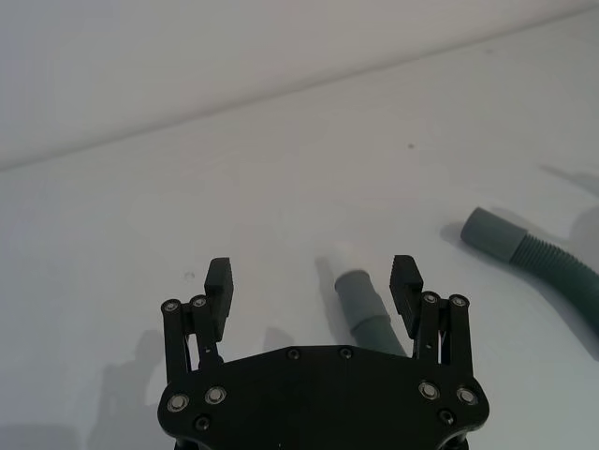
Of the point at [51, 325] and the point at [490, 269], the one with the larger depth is the point at [490, 269].
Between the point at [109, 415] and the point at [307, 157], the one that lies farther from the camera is the point at [307, 157].
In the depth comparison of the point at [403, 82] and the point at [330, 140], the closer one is the point at [330, 140].
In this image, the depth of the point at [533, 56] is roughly 0.540 m.
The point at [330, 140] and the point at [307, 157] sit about 0.041 m from each other.
